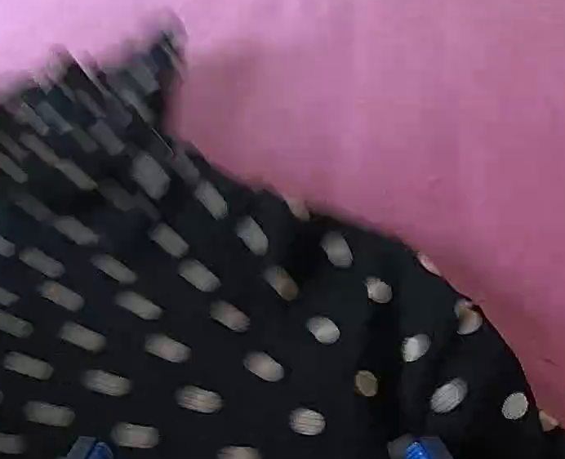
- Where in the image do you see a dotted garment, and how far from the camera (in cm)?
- (182,341), 14.6 centimetres
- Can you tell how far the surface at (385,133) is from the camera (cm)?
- ~20.3 centimetres.
